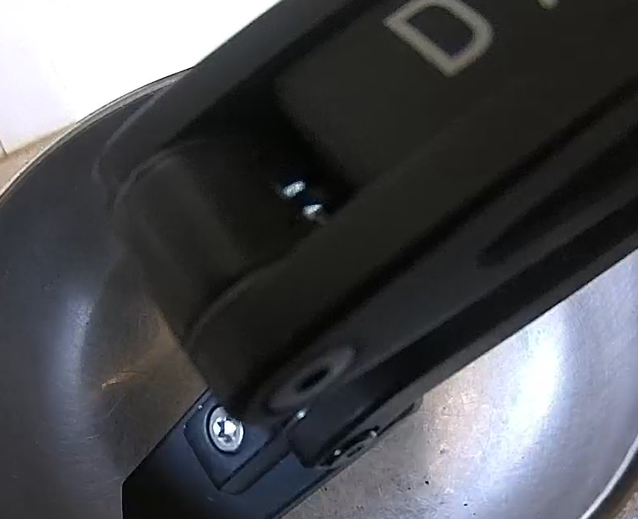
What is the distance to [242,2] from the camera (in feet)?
1.43

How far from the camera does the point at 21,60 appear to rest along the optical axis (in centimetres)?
37.7

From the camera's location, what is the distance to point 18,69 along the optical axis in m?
0.38

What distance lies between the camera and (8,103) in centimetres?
38.7

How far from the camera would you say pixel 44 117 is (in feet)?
1.33

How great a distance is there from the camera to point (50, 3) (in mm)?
368
